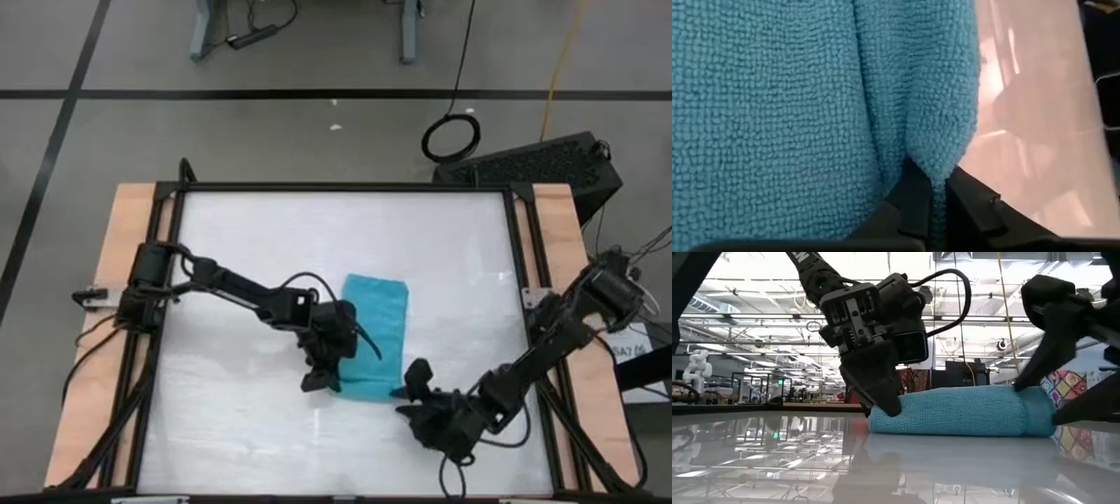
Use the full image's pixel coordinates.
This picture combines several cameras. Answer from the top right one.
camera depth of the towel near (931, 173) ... 9.1 centimeters.
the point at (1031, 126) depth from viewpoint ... 18.1 centimeters.
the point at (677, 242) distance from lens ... 8.2 centimeters.
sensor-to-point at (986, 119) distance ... 15.5 centimeters.
